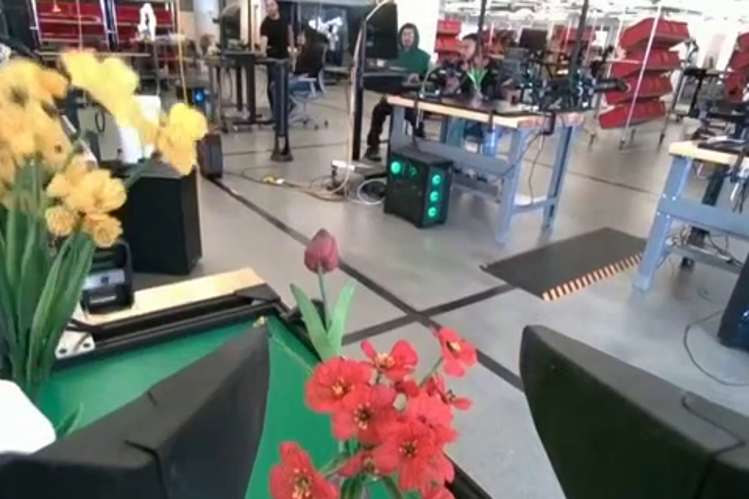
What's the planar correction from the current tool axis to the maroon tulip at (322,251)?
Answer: The gripper should go 1.0 inches to the left and 4.2 inches down.
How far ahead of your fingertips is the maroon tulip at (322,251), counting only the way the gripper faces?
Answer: The maroon tulip at (322,251): 15.1 inches.
